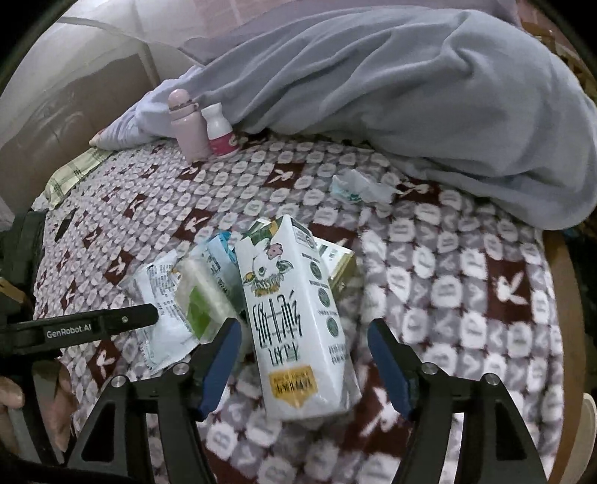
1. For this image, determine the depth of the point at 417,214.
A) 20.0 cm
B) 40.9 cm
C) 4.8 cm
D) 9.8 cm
A
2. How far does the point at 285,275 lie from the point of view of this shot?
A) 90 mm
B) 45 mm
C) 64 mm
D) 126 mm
D
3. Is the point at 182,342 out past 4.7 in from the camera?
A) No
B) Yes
B
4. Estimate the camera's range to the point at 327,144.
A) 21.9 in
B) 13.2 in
B
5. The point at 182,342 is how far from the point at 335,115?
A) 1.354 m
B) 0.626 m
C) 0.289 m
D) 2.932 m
C
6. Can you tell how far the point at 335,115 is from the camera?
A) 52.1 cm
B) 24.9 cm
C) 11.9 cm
B
